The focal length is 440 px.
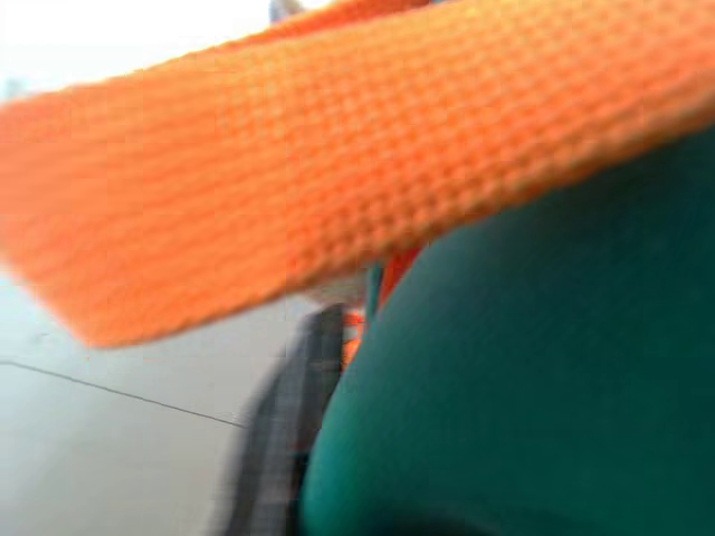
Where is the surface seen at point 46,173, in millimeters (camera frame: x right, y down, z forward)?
(-31, -9, 44)

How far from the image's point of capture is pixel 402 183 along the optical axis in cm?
4.4

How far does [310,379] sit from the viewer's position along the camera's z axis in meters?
0.075

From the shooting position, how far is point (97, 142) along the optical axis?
0.145 feet

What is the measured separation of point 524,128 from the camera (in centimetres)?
5.1

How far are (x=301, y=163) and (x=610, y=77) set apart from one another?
0.111ft

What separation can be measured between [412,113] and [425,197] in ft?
0.034

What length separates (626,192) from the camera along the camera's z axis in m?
0.047

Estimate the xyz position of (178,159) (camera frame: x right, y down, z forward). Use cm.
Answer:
(-1.7, -1.1, 4.4)

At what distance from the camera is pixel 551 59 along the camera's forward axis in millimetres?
45

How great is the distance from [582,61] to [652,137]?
0.042ft

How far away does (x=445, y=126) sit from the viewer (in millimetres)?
51

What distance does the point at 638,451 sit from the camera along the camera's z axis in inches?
2.37

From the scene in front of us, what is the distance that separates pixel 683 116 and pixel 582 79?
0.010 metres

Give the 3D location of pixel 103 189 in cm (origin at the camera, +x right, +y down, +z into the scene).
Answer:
(-2.5, -0.8, 4.3)

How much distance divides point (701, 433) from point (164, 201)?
0.072 meters

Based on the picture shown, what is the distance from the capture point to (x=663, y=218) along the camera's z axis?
5.0 cm
